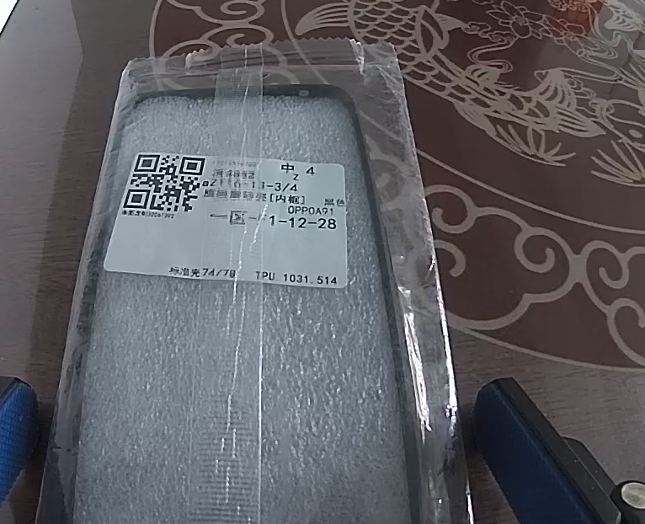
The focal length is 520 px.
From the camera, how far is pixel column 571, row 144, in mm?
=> Somewhere near 169 mm.
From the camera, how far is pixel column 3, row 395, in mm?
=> Somewhere near 87 mm.
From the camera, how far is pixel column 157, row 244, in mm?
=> Somewhere near 114 mm.
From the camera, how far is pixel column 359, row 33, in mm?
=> Somewhere near 195 mm.
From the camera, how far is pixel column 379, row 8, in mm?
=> Somewhere near 208 mm.
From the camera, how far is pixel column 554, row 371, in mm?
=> Somewhere near 122 mm.
